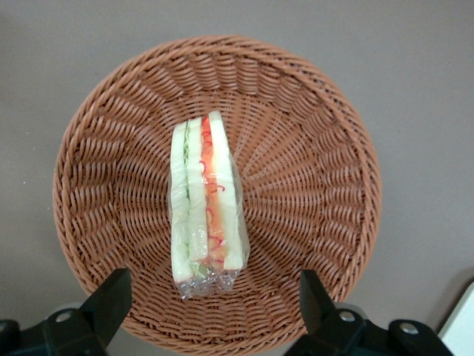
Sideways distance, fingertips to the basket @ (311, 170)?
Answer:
87 millimetres to the right
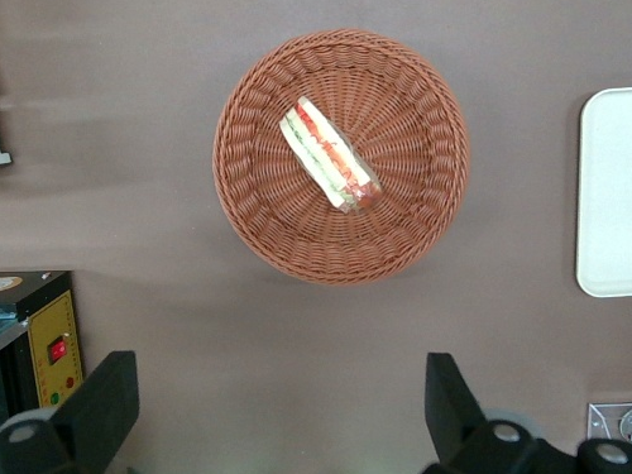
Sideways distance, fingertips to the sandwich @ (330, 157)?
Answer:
23 millimetres to the right
